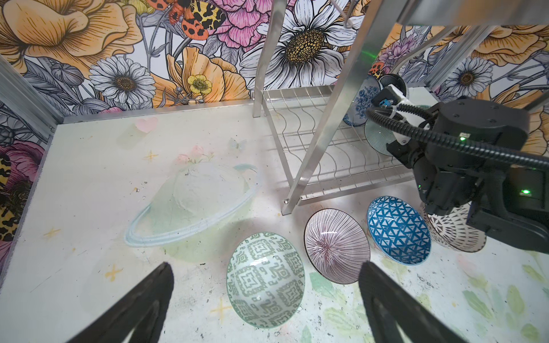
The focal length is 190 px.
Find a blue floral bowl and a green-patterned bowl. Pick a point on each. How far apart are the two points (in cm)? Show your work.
Blue floral bowl: pixel (397, 226), depth ≈ 38.9 cm
Green-patterned bowl: pixel (266, 276), depth ≈ 33.2 cm
Difference across the image ≈ 27.4 cm
Depth difference = 38.9 - 33.2 = 5.7 cm
Straight-line distance = √(difference across the image² + depth difference²) = √(27.4² + 5.7²) = 28.0 cm
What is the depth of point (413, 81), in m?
0.733
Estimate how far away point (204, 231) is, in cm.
36.4
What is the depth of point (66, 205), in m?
0.359
